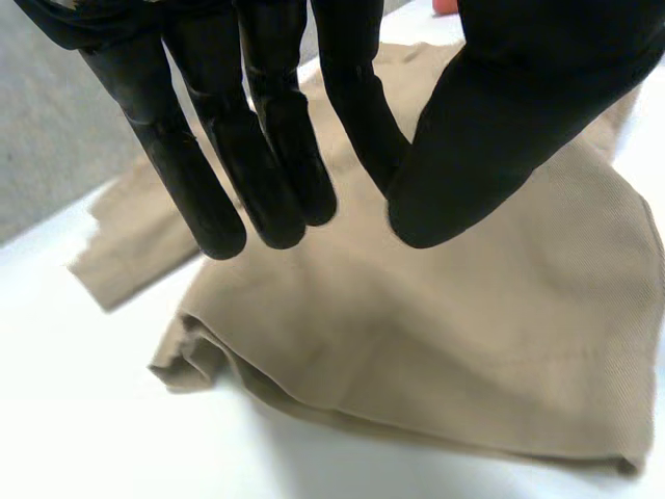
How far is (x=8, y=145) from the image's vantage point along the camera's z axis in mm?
605

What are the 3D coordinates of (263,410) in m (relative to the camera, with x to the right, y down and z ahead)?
(-0.034, 0.077, 0.199)

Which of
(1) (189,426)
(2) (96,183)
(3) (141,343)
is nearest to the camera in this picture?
(1) (189,426)

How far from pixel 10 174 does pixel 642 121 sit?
30.63 inches

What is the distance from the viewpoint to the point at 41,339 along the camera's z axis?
0.34m

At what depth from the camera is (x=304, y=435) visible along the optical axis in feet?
0.60

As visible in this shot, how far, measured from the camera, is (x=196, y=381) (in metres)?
0.23

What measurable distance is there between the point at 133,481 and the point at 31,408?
0.420 feet

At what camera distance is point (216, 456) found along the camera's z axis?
0.19 m

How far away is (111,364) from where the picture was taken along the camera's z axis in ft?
0.89

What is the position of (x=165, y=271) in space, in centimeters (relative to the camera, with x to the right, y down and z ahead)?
(-14.2, 1.6, 34.4)

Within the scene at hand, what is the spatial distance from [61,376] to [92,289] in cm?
10.6

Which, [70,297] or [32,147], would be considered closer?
[70,297]

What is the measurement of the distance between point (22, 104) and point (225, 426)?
64.9 centimetres

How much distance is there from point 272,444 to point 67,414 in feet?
0.50

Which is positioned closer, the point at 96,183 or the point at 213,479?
the point at 213,479

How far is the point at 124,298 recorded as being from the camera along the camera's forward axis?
33.5 cm

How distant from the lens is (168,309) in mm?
299

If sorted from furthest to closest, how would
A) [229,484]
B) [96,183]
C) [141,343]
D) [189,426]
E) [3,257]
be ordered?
1. [96,183]
2. [3,257]
3. [141,343]
4. [189,426]
5. [229,484]

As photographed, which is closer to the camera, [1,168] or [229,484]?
[229,484]

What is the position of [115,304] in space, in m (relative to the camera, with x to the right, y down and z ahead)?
(-0.179, 0.042, 0.334)

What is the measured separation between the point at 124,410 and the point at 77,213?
1.586ft

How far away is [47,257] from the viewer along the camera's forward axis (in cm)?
49.1
